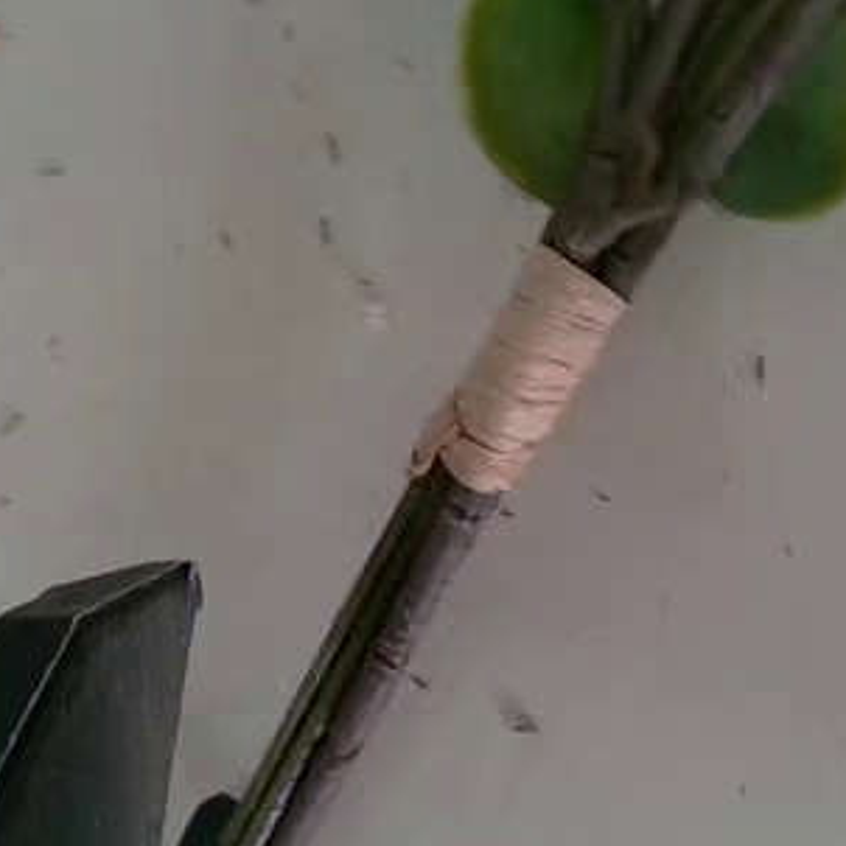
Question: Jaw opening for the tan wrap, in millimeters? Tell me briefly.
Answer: For the tan wrap, the width is 13 millimeters.

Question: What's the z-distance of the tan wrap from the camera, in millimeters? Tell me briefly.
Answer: From the viewpoint of this photo, the tan wrap is 131 millimeters away.

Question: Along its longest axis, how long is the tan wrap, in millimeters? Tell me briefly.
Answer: The span of the tan wrap along its longest direction is 29 millimeters.

